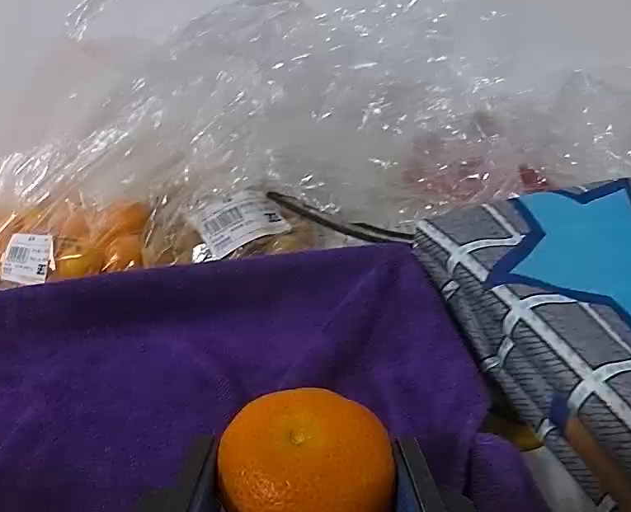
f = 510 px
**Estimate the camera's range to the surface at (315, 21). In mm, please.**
350 mm

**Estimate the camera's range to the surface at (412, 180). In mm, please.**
326 mm

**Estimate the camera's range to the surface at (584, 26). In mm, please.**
367 mm

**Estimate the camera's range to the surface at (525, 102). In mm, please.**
359 mm

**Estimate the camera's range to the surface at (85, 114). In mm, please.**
363 mm

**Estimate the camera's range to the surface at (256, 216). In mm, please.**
312 mm

